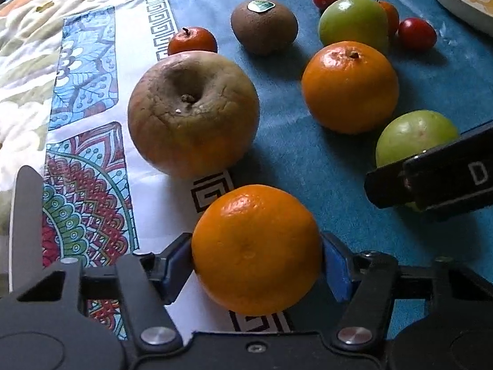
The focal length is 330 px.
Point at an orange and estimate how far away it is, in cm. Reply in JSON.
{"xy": [256, 246], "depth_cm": 12.4}
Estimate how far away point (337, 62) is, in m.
0.183
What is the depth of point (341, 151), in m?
0.204
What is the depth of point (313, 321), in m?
0.148
